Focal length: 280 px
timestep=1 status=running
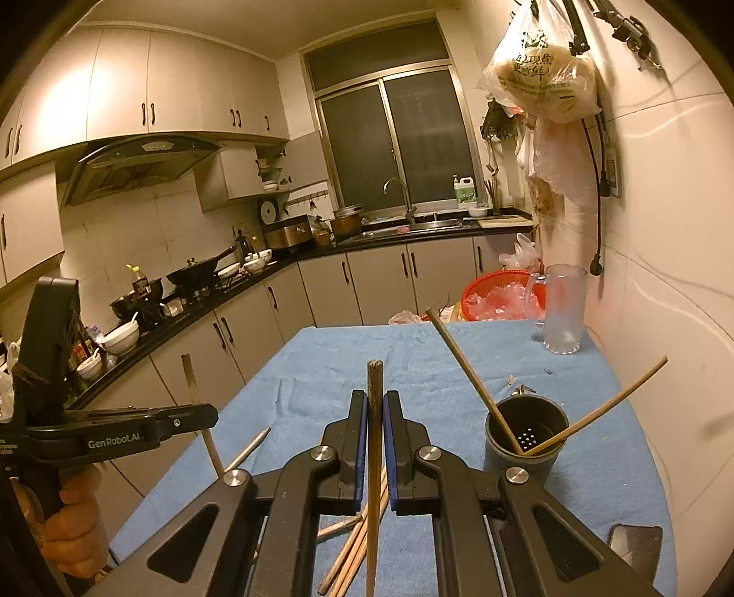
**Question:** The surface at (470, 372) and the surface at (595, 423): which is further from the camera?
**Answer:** surface at (595, 423)

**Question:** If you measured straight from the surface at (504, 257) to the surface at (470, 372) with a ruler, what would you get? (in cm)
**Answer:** 117

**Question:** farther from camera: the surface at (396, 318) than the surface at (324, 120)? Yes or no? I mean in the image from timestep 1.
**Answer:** No.

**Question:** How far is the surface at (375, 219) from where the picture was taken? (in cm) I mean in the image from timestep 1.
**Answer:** 208

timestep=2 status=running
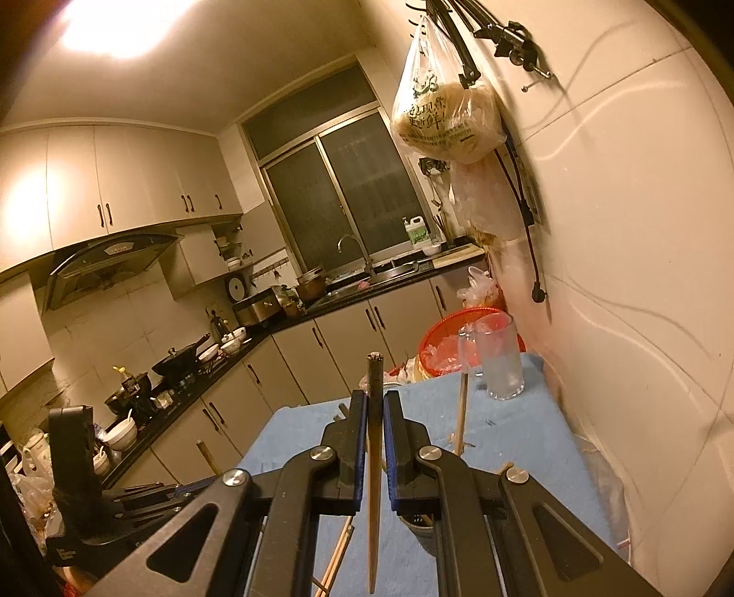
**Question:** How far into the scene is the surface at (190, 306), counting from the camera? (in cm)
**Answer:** 177

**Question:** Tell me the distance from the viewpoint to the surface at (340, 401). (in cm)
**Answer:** 71

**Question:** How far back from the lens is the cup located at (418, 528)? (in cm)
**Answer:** 22

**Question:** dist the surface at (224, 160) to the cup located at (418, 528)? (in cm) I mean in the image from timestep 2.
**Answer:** 271

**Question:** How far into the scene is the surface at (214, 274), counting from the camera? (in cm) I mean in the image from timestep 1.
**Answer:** 140

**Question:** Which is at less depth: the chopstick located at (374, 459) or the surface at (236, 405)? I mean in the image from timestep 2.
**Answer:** chopstick located at (374, 459)

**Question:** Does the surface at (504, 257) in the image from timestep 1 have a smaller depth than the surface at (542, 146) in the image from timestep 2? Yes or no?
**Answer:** No.

